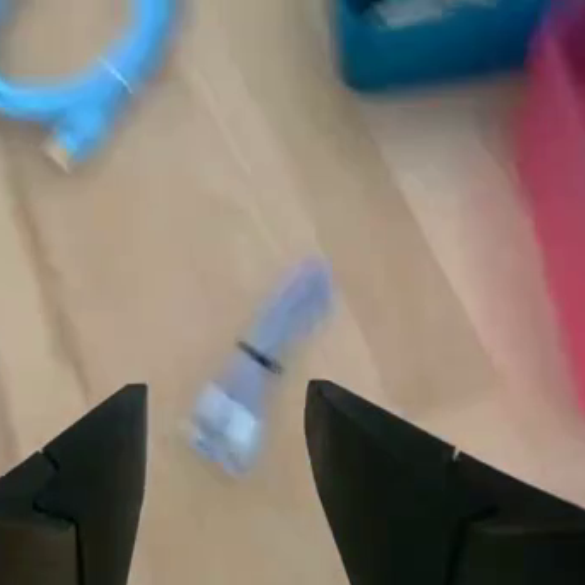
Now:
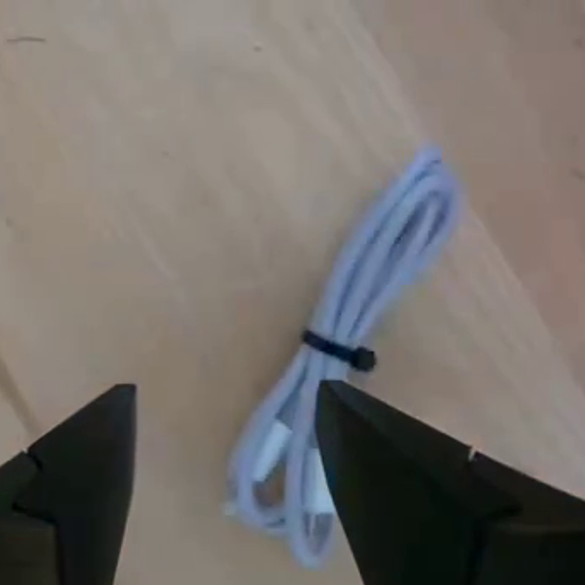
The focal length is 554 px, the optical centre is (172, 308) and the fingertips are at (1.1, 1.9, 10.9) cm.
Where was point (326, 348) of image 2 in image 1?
[250, 352]
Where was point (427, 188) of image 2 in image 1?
[315, 270]
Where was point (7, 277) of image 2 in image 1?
[89, 301]
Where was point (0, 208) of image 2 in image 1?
[93, 264]
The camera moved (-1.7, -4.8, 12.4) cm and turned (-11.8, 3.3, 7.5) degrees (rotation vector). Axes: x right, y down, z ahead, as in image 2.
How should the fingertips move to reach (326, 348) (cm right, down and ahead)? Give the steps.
Same point in image 1: (250, 352)
Lens distortion: small
Corrected for the turn = (250, 352) rotated by (11.8, -3.3, -7.5) degrees = (216, 229)
Shift in y = 229 - 348 = -119 px
Pixels from centre = 229 - 308 = -79 px
Depth = (focal length · move down - pixels from centre · move ahead) / shift = (554 · (-4.8) - (-79) · 12.4) / (-119) = (-2659.2 - (-979.6)) / (-119) = -1679.6 / (-119) = 14.1 cm
Right of the camera = (x - centre x) · depth / focal length = (326 - 172) · 14.1 / 554 = 3.9 cm
Down from the camera = (y - centre y) · depth / focal length = (348 - 308) · 14.1 / 554 = 1.0 cm
From the fingertips = (right, down, depth) - fingertips = (3.9, 1.0, 14.1) - (1.1, 1.9, 10.9) = (2.8, -0.9, 3.2) cm
If I closed now, would that point be between the fingertips? no
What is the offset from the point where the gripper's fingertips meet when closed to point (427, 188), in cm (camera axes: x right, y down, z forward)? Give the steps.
Same point in image 1: (315, 270)
Lens distortion: small
Corrected for the turn = (315, 270) rotated by (11.8, -3.3, -7.5) degrees = (272, 137)
Shift in x = 272 - 427 = -155 px
Pixels from centre = 272 - 172 = 100 px
Depth = (focal length · move right - pixels from centre · move ahead) / shift = (554 · (-1.7) - 100 · 12.4) / (-155) = (-941.8 - 1240) / (-155) = -2181.8 / (-155) = 14.1 cm
Right of the camera = (x - centre x) · depth / focal length = (427 - 172) · 14.1 / 554 = 6.5 cm
Down from the camera = (y - centre y) · depth / focal length = (188 - 308) · 14.1 / 554 = -3.1 cm
From the fingertips = (right, down, depth) - fingertips = (6.5, -3.1, 14.1) - (1.1, 1.9, 10.9) = (5.4, -5.0, 3.2) cm
If I closed now, would that point be between the fingertips? no
